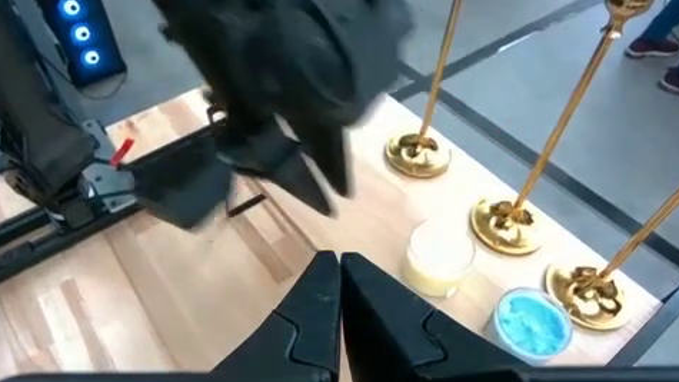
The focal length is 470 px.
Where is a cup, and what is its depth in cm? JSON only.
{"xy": [440, 245], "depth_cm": 37.3}
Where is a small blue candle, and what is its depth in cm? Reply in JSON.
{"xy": [532, 326], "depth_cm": 33.2}
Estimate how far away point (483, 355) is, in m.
0.062
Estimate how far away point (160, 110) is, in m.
0.753
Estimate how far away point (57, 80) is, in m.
1.537
